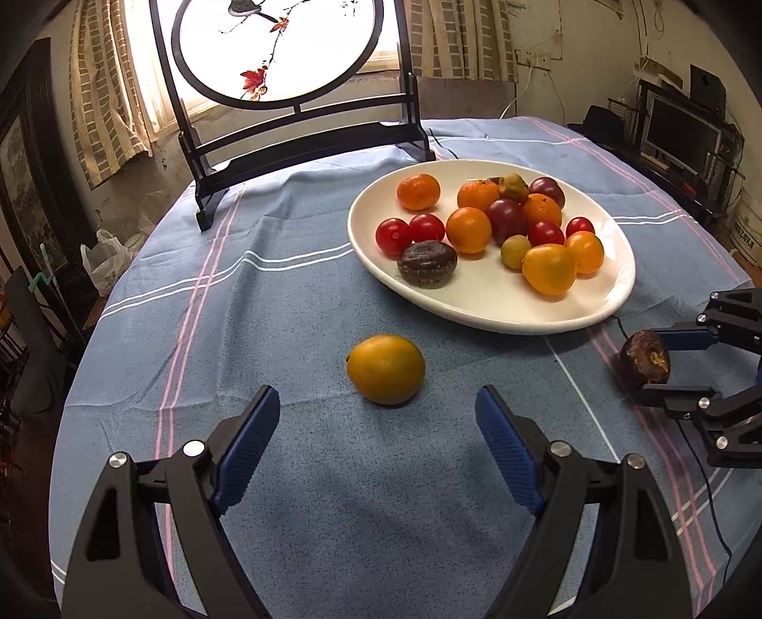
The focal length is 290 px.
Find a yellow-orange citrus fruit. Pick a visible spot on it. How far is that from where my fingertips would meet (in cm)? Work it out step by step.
Where the fingertips would meet: pixel (376, 389), depth: about 13.1 cm
Yellow-orange citrus fruit: pixel (386, 368), depth: about 14.3 cm
Forward = object depth - fingertip depth = 14.3 - 13.1 = 1.2 cm
Right of the fingertips: about 0.5 cm
Down from the fingertips: about -0.8 cm
Total distance = sqrt(forward^2 + right^2 + down^2) = sqrt(1.2^2 + 0.5^2 + (-0.8)^2) = 1.5 cm
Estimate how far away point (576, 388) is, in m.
0.146
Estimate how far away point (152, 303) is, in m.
0.245
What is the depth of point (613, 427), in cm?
12.2
